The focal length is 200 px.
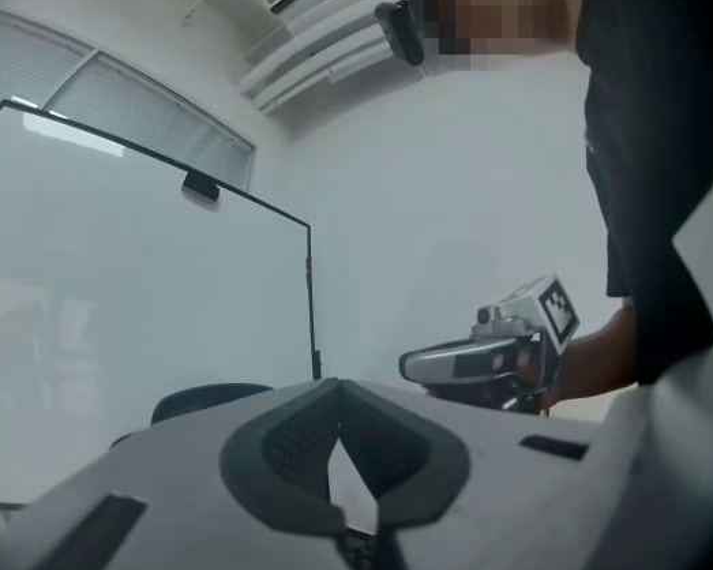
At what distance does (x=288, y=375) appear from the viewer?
27.80 inches

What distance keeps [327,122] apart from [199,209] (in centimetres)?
129.4

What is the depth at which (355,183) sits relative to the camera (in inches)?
43.67

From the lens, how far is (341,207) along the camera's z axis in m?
1.124

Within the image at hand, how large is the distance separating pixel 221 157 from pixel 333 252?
85.8 cm

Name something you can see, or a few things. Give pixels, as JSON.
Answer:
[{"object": "whiteboard", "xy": [122, 326]}]

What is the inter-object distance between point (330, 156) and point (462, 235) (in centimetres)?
97.2

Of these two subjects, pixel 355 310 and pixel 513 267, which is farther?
pixel 355 310

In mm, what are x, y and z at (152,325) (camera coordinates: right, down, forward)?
(-487, 102, 356)

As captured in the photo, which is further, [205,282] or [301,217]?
[301,217]

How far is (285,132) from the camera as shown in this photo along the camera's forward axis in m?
1.361

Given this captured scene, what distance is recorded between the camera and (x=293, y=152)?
4.539 ft

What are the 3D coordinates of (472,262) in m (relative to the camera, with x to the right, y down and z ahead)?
(0.491, -0.093, 0.816)

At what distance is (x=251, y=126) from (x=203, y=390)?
5.023 feet

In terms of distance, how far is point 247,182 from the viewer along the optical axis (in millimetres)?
1061

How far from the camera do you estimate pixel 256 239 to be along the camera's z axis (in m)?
0.682

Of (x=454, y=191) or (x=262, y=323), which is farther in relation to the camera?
(x=454, y=191)

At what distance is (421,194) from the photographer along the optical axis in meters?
0.941
